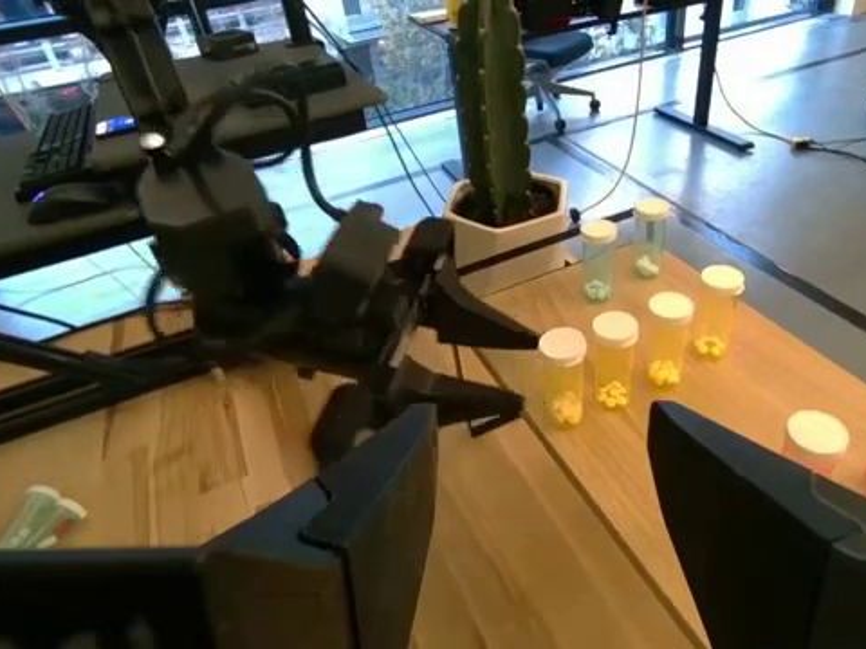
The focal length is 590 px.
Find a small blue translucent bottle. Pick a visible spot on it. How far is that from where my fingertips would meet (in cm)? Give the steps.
Where the fingertips would meet: at (553, 422), depth ≈ 10.9 cm
Small blue translucent bottle: at (599, 231), depth ≈ 44.0 cm
Forward = object depth − fingertip depth = 44.0 − 10.9 = 33.1 cm
Right of the fingertips ≈ 6.7 cm
Down from the fingertips ≈ -8.7 cm
Total distance = √(forward² + right² + down²) = √(33.1² + 6.7² + (-8.7)²) = 34.9 cm
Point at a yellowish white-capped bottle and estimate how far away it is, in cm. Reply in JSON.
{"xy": [724, 280], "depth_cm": 37.2}
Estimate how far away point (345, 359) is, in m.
0.346
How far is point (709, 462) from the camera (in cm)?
8.2
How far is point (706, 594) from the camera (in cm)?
8.5
